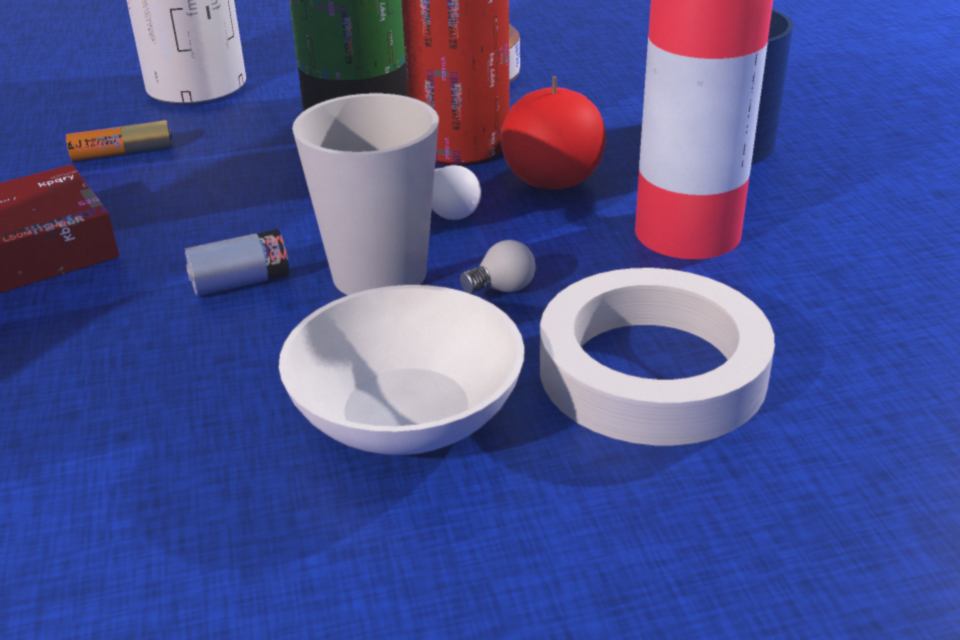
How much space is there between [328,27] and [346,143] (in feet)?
0.511

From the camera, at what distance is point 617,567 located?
40.6 cm

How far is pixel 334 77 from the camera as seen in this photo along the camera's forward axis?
0.707m

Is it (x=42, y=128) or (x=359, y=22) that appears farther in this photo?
(x=42, y=128)

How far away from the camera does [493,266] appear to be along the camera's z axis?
548 mm

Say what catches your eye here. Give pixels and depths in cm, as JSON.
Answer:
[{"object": "bulb", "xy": [455, 192], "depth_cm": 60.9}]

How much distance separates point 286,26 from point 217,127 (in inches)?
8.07

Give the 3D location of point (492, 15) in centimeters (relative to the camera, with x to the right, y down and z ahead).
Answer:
(0.7, -18.2, 63.7)

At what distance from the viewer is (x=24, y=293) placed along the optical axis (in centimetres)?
57.5

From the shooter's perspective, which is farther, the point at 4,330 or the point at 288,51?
the point at 288,51

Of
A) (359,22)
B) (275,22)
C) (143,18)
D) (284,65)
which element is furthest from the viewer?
(275,22)

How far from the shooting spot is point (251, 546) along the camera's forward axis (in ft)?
1.377

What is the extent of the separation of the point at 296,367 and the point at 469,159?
0.835 feet

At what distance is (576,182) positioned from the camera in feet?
2.108

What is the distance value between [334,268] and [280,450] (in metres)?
0.127

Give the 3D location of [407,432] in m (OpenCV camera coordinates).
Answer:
(-0.029, 0.045, 0.422)

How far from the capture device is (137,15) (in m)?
0.744

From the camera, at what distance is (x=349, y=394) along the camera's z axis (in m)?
0.490
